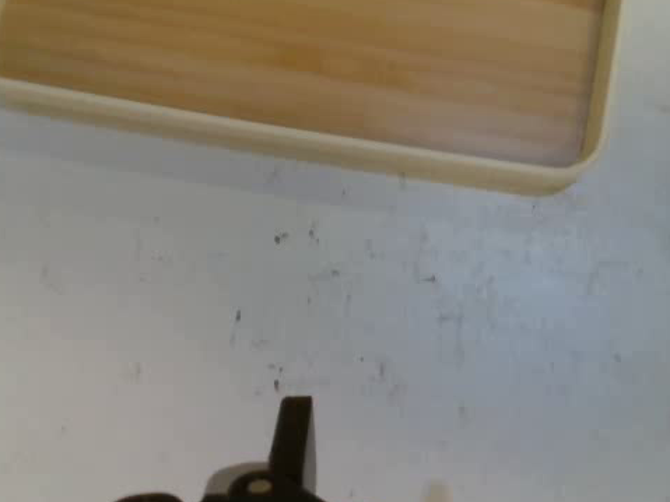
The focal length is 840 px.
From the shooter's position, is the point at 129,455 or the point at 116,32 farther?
the point at 116,32

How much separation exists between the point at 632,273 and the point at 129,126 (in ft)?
0.779

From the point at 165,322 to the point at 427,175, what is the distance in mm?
136

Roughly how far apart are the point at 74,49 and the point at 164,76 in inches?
1.74

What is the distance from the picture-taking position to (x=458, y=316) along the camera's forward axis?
377 millimetres

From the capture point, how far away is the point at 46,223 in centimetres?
38.9

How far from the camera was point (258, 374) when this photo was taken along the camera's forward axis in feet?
1.229

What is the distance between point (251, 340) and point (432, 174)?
0.111 meters

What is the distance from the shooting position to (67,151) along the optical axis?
395 mm

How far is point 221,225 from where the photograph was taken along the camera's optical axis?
1.269ft

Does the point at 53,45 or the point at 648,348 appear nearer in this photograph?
the point at 648,348

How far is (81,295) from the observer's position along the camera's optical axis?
383mm

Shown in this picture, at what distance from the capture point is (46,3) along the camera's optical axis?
40.6 cm

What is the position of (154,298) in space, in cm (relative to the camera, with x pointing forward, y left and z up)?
(38.2, 8.1, -2.2)

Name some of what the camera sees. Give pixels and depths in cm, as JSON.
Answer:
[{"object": "tray", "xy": [301, 37], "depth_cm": 39.9}]

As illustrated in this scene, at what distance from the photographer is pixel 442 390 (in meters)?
0.371

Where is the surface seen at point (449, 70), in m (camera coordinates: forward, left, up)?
(0.395, -0.053, 0.084)
